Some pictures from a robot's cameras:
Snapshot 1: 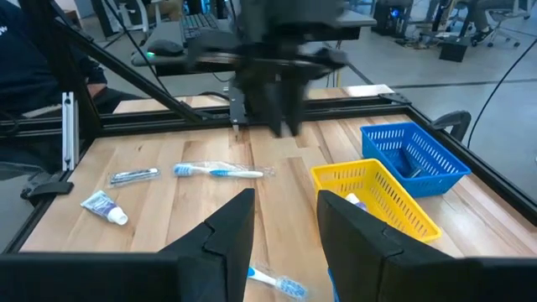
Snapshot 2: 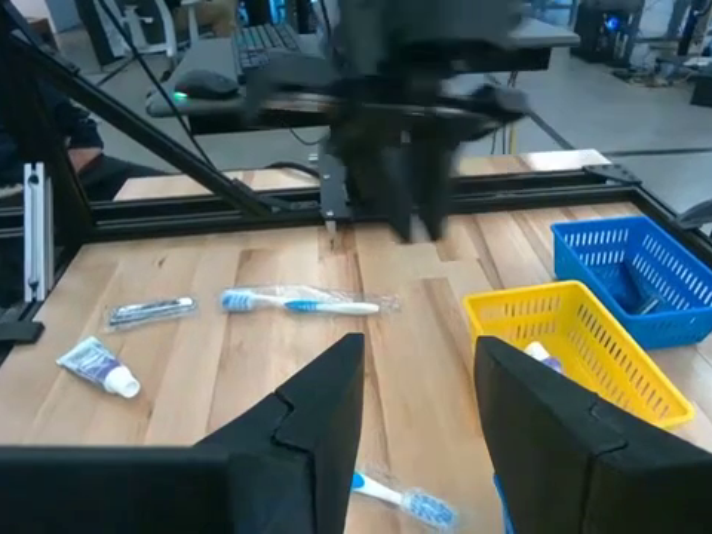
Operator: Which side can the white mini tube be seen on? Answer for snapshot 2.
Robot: left
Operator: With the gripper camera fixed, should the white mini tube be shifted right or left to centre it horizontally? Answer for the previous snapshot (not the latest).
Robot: right
